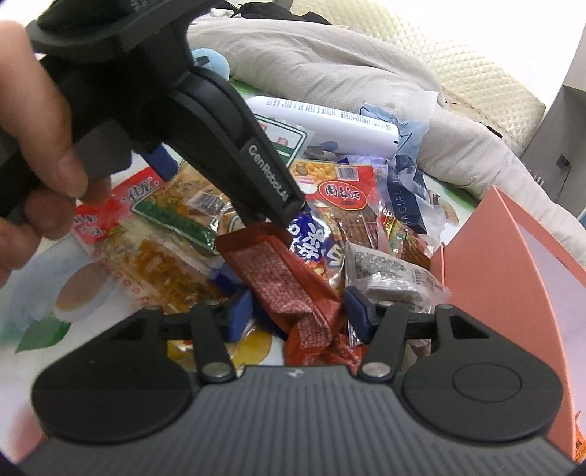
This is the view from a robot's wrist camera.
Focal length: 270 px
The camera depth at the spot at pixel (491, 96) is 123 centimeters.
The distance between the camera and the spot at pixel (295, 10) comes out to 139 centimeters.
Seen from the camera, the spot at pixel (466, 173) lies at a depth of 47 centimeters.
